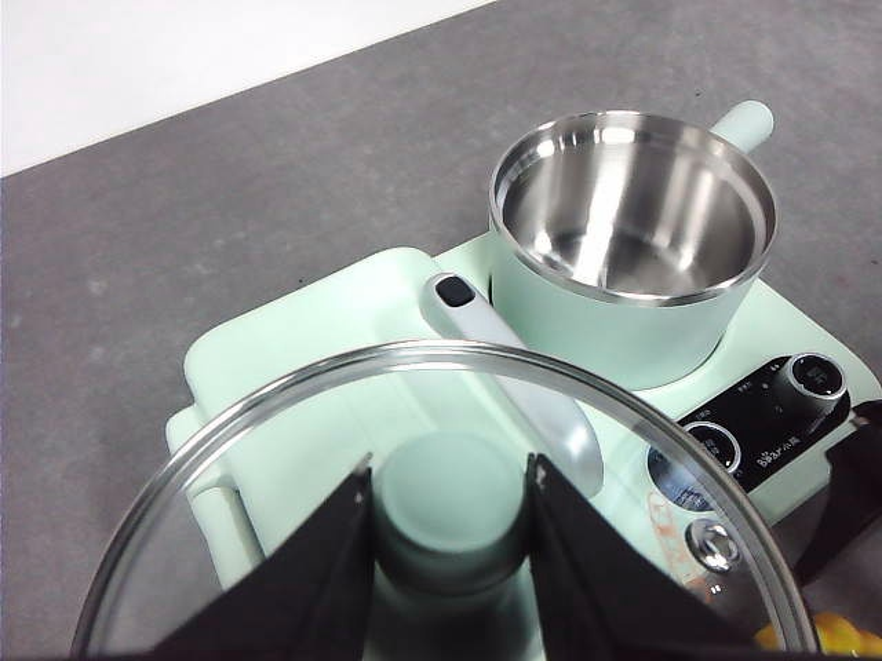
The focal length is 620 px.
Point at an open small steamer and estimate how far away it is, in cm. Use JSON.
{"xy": [627, 263], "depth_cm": 42.5}
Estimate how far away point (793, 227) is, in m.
0.53
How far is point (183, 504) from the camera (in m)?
0.15
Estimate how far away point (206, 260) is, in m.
0.53
